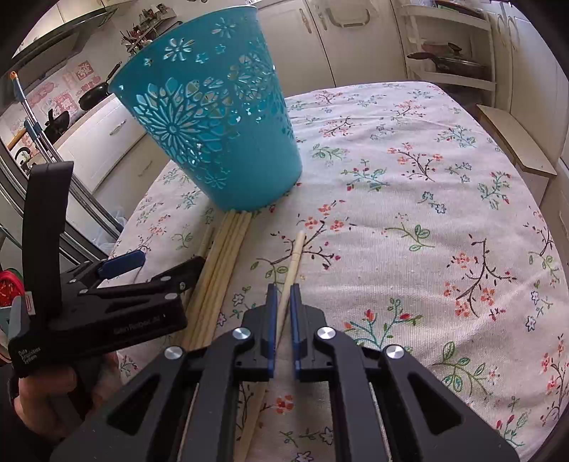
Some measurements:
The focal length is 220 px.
[INFO] flowered tabletop pixel: (426, 213)
[INFO] Euclidean distance the spot at (296, 222) to the spot at (221, 147): 8 centimeters
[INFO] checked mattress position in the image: not in frame
[INFO] depth reading for the spot at (374, 335): 10 centimeters
